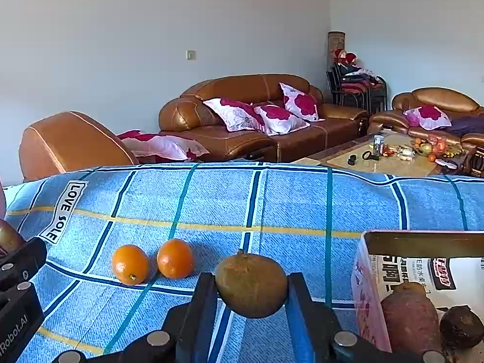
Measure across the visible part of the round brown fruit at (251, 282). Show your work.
True span ~ 2.4 cm
Edge pixels: (242, 315), (259, 255)
Span in pixels = sqrt((259 - 242)**2 + (315 - 255)**2) = 62 px
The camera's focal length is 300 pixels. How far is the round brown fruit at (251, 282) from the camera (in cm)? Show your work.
Depth = focal length * true span / span in pixels = 300 * 2.4 / 62 = 11.6 cm
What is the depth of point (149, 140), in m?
1.37
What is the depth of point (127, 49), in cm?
201.5
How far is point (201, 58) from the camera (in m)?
2.54
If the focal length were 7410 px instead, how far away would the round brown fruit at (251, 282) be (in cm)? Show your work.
Depth = focal length * true span / span in pixels = 7410 * 2.4 / 62 = 286.8 cm
